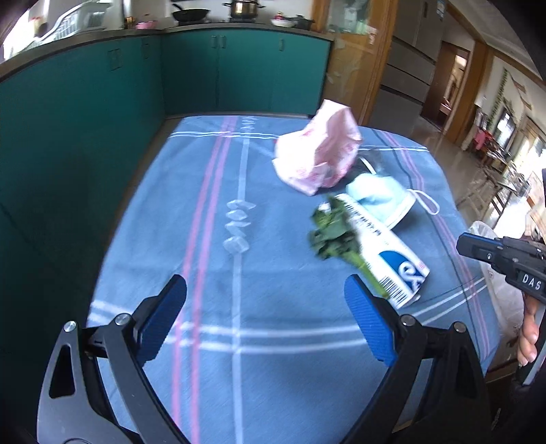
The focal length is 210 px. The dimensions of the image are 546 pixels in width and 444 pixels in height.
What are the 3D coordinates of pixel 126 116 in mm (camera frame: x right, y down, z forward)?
(-686, -516, 788)

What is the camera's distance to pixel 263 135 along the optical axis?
35.1cm

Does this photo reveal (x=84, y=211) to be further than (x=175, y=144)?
Yes

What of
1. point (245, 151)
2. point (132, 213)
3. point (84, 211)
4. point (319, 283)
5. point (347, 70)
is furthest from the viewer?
point (347, 70)

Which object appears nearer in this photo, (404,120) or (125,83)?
(125,83)

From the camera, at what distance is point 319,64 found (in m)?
1.292

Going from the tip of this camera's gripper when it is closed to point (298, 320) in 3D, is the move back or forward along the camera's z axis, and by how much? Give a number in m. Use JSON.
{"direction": "forward", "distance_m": 0.024}

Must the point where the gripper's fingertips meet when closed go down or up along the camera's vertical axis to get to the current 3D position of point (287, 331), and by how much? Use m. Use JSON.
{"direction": "down", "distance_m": 0.053}

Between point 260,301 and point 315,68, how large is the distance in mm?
1766

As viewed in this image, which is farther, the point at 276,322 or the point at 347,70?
the point at 347,70

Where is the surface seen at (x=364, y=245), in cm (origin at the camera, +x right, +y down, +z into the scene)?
(9.7, 2.5, 18.7)

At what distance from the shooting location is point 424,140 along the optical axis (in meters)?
2.012

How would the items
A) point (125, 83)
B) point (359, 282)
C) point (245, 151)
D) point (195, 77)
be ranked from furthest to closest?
point (195, 77) → point (125, 83) → point (245, 151) → point (359, 282)

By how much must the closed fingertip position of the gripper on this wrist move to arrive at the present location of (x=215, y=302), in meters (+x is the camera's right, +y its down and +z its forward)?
(-0.040, 0.032, 0.027)

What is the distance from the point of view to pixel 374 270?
17.3 centimetres

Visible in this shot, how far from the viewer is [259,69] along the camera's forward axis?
129.5cm

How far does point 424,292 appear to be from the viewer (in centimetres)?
17.2

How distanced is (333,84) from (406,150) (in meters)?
1.325

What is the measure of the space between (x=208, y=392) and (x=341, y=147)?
0.310m

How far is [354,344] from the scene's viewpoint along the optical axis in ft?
0.462

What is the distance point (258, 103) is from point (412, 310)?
5.682 ft

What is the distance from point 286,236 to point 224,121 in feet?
0.964

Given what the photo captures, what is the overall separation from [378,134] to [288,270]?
0.407 m

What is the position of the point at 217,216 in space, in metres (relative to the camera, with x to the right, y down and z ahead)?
(-0.050, -0.004, 0.219)

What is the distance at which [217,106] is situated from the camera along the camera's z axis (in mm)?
1492

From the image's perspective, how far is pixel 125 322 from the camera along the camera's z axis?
6.2cm

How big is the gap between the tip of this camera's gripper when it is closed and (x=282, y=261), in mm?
63
